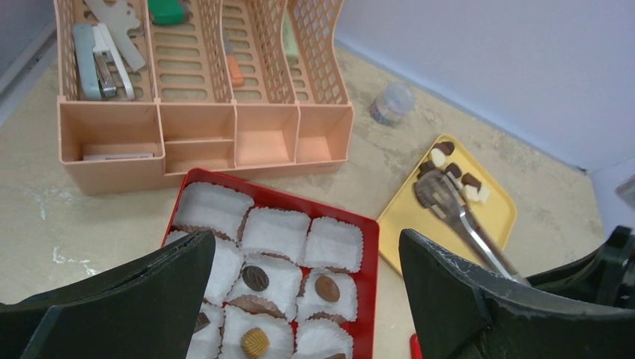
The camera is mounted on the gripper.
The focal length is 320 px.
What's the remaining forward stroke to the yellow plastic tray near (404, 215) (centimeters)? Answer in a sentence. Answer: The fingertips would draw level with the yellow plastic tray near (404, 215) after a forward move of 23.3 cm.
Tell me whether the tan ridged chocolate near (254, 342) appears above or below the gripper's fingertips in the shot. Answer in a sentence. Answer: In the shot, the tan ridged chocolate near (254, 342) is below the gripper's fingertips.
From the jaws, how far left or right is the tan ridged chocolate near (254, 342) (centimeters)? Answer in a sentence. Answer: Measured left/right from the fingertips, the tan ridged chocolate near (254, 342) sits 6.6 cm to the left.
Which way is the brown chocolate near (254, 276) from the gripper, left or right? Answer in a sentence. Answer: Horizontally, the brown chocolate near (254, 276) is offset from the gripper to the left.
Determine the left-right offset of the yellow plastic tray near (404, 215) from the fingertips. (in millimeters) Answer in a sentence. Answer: The side-to-side move that centers the gripper on the yellow plastic tray near (404, 215) is 142 mm to the right.
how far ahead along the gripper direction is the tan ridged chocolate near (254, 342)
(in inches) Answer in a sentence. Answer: The forward distance from the fingertips along the gripper's axis to the tan ridged chocolate near (254, 342) is 1.0 in.
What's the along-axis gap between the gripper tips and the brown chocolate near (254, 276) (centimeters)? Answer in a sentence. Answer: The remaining forward travel before the fingers are even with the brown chocolate near (254, 276) is 9.3 cm.
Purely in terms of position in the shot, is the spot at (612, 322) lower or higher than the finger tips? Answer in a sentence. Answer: In the shot, the spot at (612, 322) appears lower than the finger tips.
